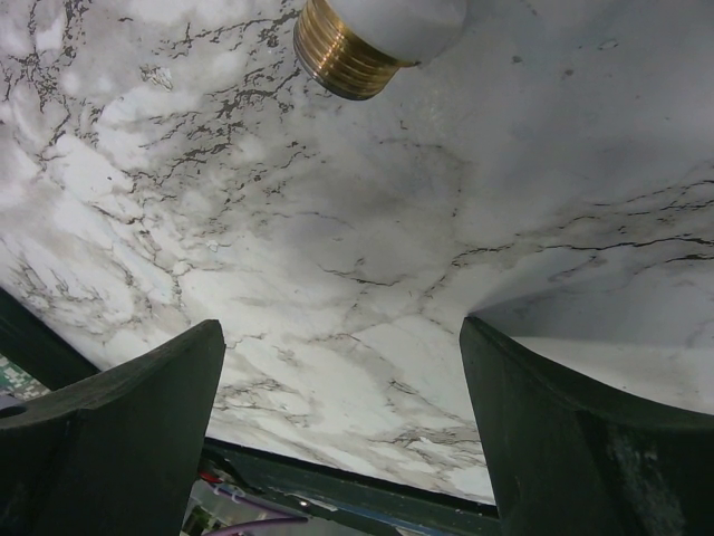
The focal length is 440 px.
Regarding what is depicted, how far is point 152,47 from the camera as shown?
117 mm

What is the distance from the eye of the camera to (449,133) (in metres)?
0.102

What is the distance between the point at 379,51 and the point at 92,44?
10.1 centimetres

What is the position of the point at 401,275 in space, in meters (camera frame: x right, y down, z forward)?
(0.013, 0.002, 0.145)

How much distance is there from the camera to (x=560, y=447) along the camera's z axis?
0.249 ft

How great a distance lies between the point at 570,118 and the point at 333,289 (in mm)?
100

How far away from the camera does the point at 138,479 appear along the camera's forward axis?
9.2 cm

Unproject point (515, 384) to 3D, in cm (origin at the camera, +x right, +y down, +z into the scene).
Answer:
(3.5, 2.5, 9.7)

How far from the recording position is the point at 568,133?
0.302ft

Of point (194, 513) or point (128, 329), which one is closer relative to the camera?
point (128, 329)

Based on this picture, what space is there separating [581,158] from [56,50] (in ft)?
0.499

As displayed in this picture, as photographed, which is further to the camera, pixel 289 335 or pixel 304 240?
pixel 289 335

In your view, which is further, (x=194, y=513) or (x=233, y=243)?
(x=194, y=513)

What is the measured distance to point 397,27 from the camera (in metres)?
0.066

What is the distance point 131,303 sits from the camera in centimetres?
25.4

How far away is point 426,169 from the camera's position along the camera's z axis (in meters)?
0.112
